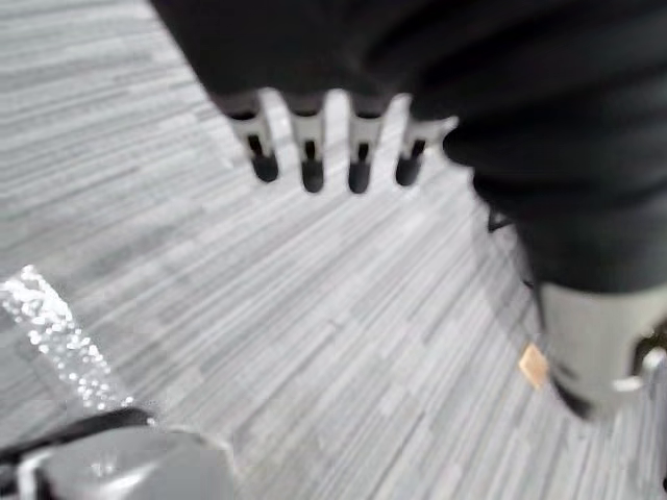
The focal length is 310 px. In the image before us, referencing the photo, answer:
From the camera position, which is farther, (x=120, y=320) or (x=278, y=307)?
(x=278, y=307)

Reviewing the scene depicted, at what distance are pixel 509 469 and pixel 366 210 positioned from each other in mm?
720

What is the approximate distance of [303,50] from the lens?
2.86 inches

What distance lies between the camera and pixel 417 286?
2.617 feet

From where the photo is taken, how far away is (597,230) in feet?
0.32

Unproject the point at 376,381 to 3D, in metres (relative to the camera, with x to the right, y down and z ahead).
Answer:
(0.072, 0.256, 0.661)

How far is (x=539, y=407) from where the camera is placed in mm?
889

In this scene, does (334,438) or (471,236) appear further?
(471,236)

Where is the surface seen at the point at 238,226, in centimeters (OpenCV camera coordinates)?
(-20.2, -6.4, 61.1)

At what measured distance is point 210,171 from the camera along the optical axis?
61.4cm

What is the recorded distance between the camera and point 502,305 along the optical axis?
93.9cm

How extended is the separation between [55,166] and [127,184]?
0.10 m

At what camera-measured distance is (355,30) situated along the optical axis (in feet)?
0.21

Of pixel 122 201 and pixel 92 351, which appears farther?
pixel 122 201

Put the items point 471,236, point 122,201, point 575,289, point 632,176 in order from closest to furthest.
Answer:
point 632,176 → point 575,289 → point 122,201 → point 471,236

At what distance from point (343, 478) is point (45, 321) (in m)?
0.53

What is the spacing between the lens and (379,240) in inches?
30.84

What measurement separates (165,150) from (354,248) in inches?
16.78

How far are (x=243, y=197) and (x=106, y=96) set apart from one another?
0.934 ft

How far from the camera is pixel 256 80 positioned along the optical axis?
0.09 meters

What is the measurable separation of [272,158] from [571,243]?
0.397ft

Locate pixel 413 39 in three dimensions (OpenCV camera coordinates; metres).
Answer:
(0.014, -0.043, 0.061)

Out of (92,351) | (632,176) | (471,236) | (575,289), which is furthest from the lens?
(471,236)
